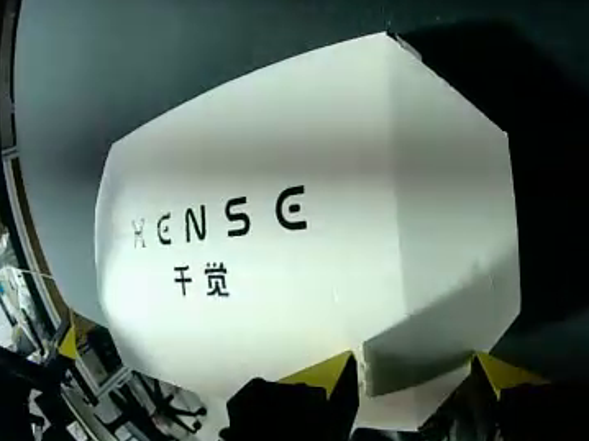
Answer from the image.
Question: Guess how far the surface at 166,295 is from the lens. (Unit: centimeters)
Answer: 17 centimeters

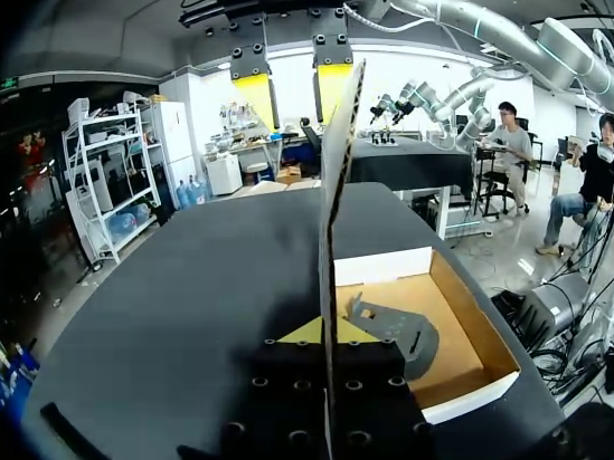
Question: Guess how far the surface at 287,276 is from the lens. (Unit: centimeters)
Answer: 33 centimeters

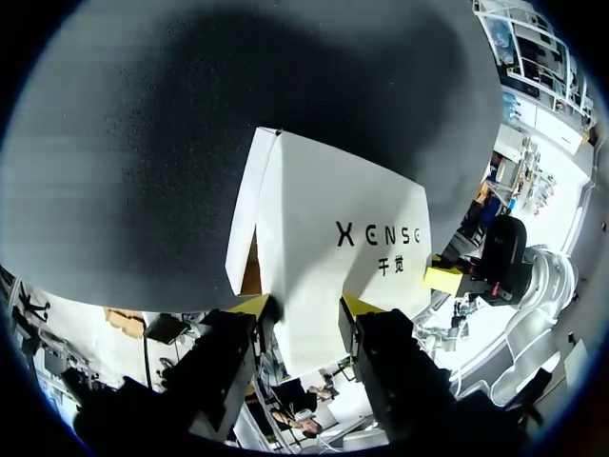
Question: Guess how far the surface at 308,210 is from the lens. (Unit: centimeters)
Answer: 12 centimeters

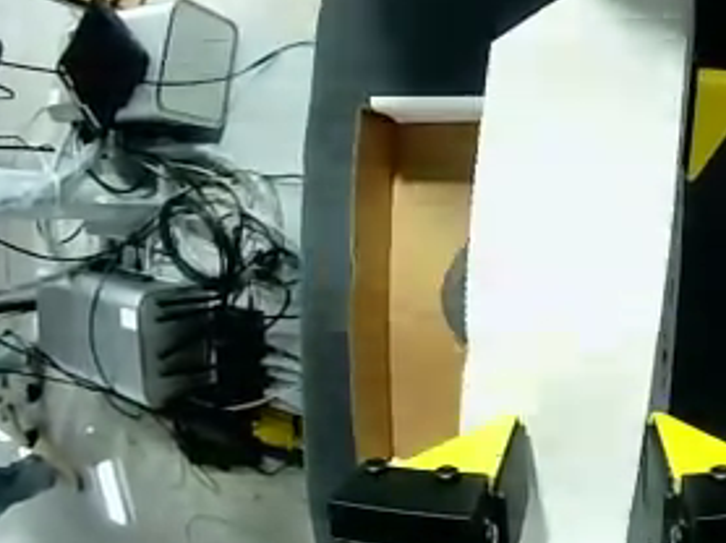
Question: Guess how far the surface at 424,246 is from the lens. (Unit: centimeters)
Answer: 29 centimeters

